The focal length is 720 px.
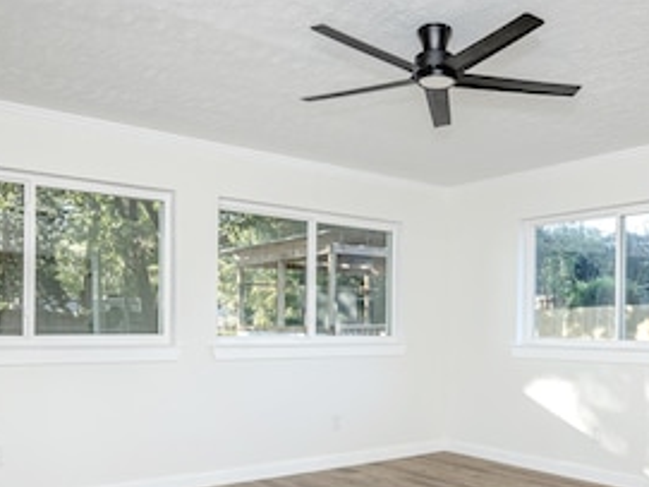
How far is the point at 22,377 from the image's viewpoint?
4.59 m

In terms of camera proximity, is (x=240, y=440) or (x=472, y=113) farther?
(x=240, y=440)

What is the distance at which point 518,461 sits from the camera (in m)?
5.73

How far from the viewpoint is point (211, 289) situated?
5311 millimetres

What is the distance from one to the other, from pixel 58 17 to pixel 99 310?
216 cm

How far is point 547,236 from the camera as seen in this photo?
598 cm

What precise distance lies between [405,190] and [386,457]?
2.35 meters

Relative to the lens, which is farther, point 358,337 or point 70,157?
point 358,337

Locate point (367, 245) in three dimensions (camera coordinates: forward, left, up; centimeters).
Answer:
(638, -40, -4)

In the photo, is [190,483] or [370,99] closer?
[370,99]

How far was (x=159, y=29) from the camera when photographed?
3.45 meters

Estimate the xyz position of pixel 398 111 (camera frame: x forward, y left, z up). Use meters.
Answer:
(4.44, -0.47, 0.78)

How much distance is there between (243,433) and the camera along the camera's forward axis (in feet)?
17.6

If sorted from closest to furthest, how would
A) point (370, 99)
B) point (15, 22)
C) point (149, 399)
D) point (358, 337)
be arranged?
1. point (15, 22)
2. point (370, 99)
3. point (149, 399)
4. point (358, 337)

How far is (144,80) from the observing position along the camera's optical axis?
413 centimetres

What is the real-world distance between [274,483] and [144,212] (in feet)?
7.02

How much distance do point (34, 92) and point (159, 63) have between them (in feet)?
3.27

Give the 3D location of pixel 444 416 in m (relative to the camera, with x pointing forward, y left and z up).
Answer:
(6.52, -1.12, -1.61)

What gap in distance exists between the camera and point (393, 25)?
3.21 m

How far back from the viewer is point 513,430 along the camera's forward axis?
5835 millimetres

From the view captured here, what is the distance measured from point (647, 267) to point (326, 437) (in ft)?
9.27

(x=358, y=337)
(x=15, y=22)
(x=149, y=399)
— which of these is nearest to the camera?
(x=15, y=22)

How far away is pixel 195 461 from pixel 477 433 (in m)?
2.51
